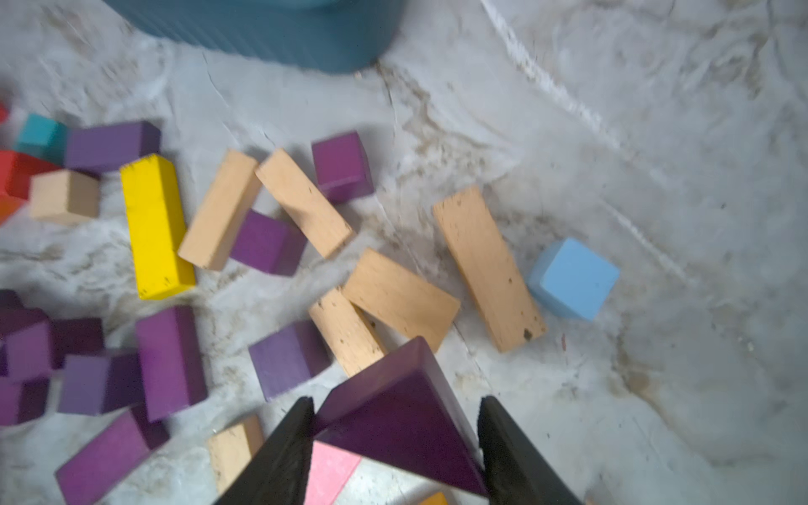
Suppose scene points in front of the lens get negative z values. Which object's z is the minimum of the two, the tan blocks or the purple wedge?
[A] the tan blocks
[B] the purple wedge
[A] the tan blocks
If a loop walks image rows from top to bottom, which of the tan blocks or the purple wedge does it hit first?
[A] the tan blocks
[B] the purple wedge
[A] the tan blocks
